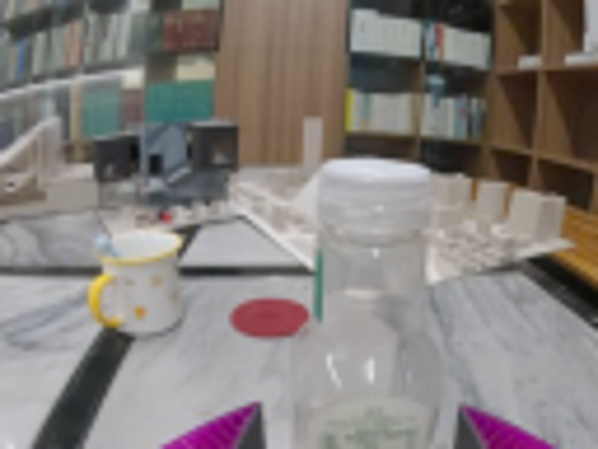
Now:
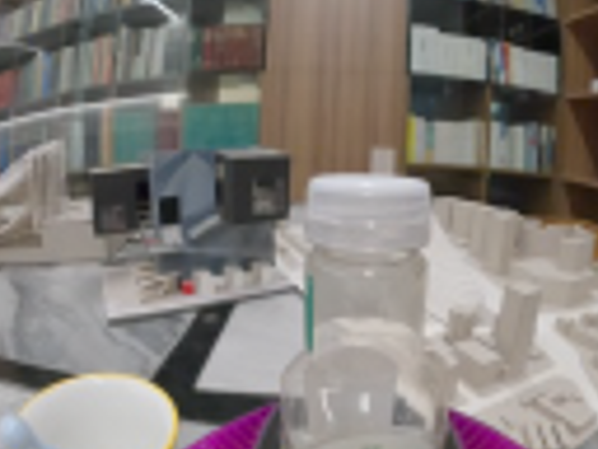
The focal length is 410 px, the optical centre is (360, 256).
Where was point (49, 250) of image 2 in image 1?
[53, 202]
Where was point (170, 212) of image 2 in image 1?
[156, 166]
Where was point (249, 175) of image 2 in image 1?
[210, 139]
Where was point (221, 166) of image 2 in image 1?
[190, 132]
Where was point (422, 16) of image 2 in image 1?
[363, 0]
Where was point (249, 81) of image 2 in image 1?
[205, 60]
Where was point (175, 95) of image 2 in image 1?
[137, 74]
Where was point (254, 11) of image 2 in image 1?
out of view
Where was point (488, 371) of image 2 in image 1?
hidden
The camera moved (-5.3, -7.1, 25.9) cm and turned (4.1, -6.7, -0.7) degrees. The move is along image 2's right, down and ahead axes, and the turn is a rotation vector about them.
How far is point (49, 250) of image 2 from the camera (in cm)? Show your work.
In image 1: (53, 202)
Lens distortion: too large to triangulate
Depth ~ 65.8 cm
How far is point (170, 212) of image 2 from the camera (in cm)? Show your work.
In image 1: (156, 166)
Lens distortion: too large to triangulate
Depth ~ 56.0 cm
